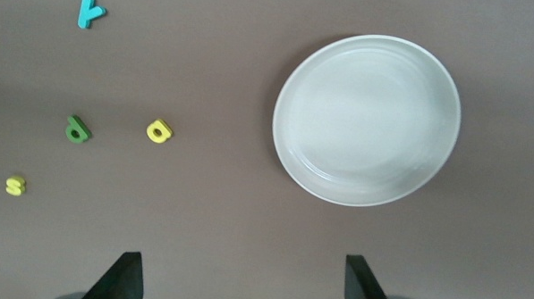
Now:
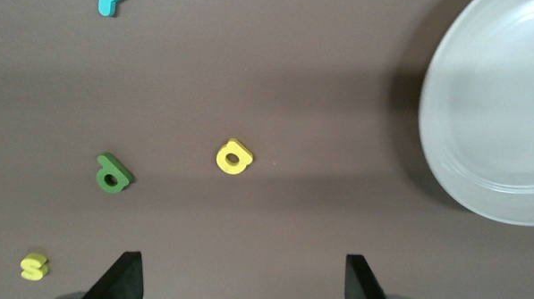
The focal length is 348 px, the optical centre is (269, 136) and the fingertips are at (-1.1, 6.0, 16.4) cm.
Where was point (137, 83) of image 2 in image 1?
[99, 73]
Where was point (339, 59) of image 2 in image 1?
[232, 79]
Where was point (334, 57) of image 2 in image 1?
[229, 77]
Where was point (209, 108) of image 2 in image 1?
[146, 97]
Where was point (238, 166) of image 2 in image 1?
[160, 138]
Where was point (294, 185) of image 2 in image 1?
[197, 155]
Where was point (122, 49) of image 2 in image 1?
[92, 50]
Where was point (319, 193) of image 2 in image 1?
[214, 163]
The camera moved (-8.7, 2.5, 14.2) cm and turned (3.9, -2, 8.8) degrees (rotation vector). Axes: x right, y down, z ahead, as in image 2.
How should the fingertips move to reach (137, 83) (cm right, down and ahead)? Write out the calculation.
In image 1: (99, 73)
Lens distortion: small
With the camera's turn undone = (99, 73) rotated by (-3.9, 2, -8.8) degrees = (109, 123)
Disparity in y = 123 - 83 = 40 px
Pixels from centre = 123 - 136 = -13 px
Depth = (focal length * move down - pixels from centre * move ahead) / disparity = (348 * 2.5 - (-13) * 14.2) / 40 = (870 - (-184.6)) / 40 = 1054.6 / 40 = 26.4 cm
Right of the camera: about -10.2 cm
Down from the camera: about -4.1 cm
From the fingertips = (right, down, depth) - fingertips = (-10.2, -4.1, 26.4) - (-1.1, 6.0, 16.4) = (-9.1, -10.1, 10.0) cm
If I closed now, would that point be between the fingertips? no
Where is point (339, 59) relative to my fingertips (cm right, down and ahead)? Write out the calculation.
In image 1: (232, 79)
Lens distortion: small
With the camera's turn undone = (232, 79) rotated by (-3.9, 2, -8.8) degrees = (238, 108)
Disparity in x = 238 - 339 = -101 px
Pixels from centre = 238 - 269 = -31 px
Depth = (focal length * move right - pixels from centre * move ahead) / disparity = (348 * (-8.7) - (-31) * 14.2) / (-101) = (-3027.6 - (-440.2)) / (-101) = -2587.4 / (-101) = 25.6 cm
Right of the camera = (x - centre x) * depth / focal length = (339 - 269) * 25.6 / 348 = 5.1 cm
Down from the camera = (y - centre y) * depth / focal length = (59 - 136) * 25.6 / 348 = -5.7 cm
From the fingertips = (right, down, depth) - fingertips = (5.1, -5.7, 25.6) - (-1.1, 6.0, 16.4) = (6.2, -11.7, 9.2) cm
If I closed now, would that point be between the fingertips? no
